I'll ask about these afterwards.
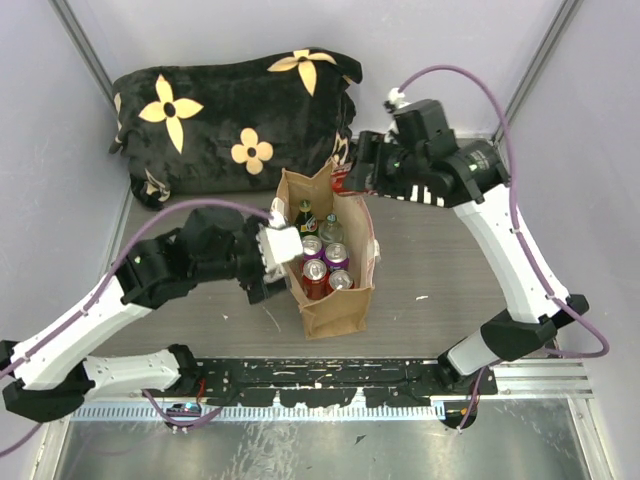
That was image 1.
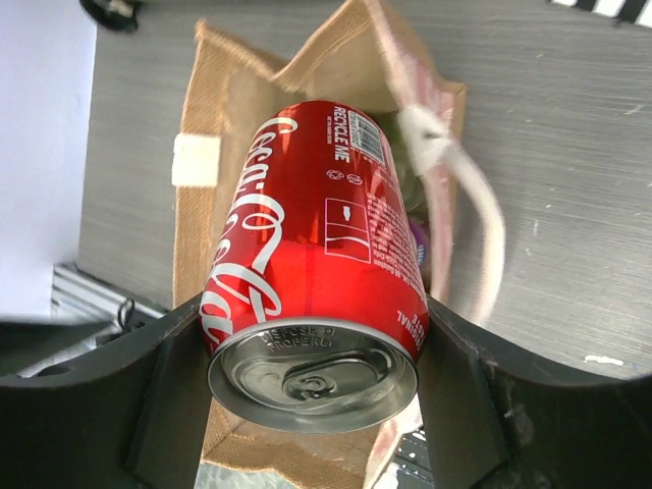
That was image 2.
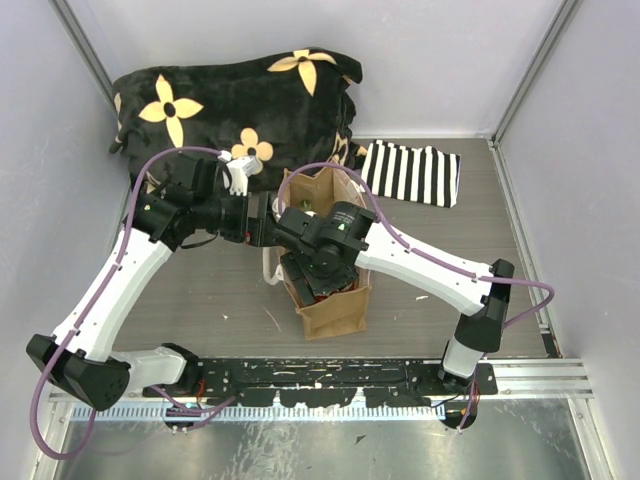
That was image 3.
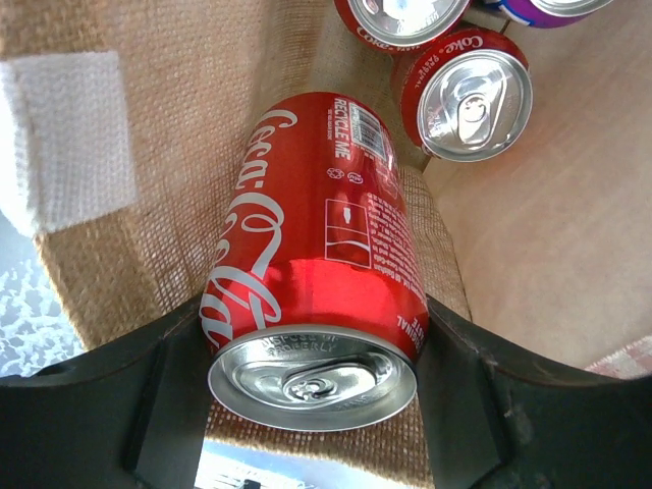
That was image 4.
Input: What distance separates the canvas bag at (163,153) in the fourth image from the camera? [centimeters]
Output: About 12.3 centimeters from the camera.
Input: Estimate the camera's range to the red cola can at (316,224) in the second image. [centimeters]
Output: About 10.3 centimeters.
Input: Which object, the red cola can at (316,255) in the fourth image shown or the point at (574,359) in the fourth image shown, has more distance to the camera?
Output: The point at (574,359) in the fourth image shown sits farther back.
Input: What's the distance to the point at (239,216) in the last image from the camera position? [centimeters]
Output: The camera is 11.5 centimeters from the point at (239,216) in the last image.
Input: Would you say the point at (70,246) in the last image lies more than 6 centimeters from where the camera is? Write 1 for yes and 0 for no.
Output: 1
